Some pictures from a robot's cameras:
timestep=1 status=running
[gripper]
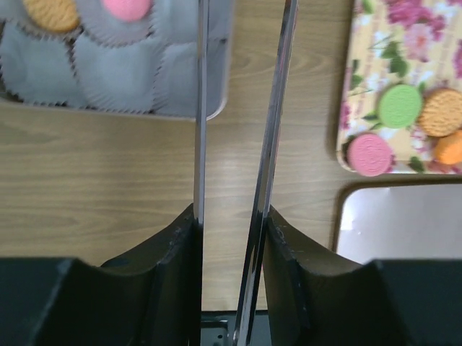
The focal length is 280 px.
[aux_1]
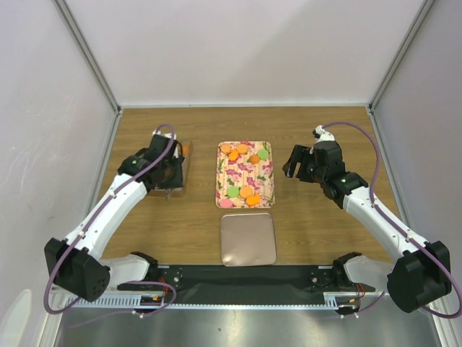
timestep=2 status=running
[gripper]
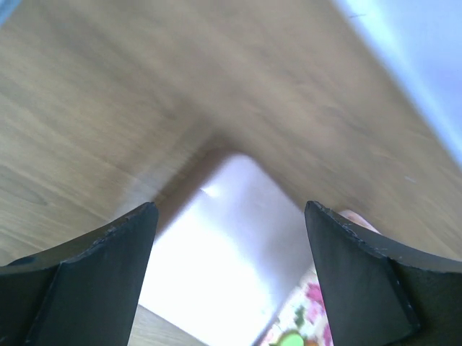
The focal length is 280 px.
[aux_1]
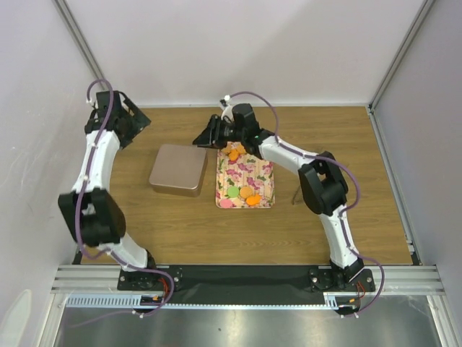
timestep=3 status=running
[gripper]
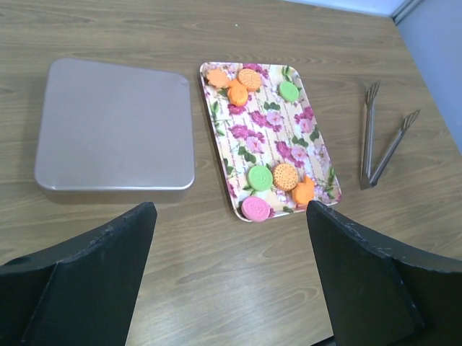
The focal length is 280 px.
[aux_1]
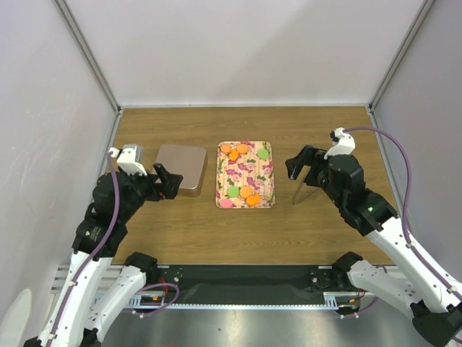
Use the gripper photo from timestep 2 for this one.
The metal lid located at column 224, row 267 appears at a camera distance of 12 in.
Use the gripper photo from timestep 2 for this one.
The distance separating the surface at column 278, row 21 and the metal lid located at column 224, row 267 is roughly 12 in.
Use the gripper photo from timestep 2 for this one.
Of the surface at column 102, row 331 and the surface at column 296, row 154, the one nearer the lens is the surface at column 102, row 331.
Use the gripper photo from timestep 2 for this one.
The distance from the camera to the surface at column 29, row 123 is 11 in.
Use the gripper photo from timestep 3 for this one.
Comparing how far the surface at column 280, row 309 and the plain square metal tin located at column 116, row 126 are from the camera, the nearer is the plain square metal tin located at column 116, row 126.
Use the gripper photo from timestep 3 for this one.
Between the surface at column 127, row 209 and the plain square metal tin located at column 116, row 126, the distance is 5 in.
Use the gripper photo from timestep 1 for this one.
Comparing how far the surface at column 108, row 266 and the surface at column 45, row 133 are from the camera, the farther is the surface at column 45, row 133.
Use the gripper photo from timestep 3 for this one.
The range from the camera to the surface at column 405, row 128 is 26 in.
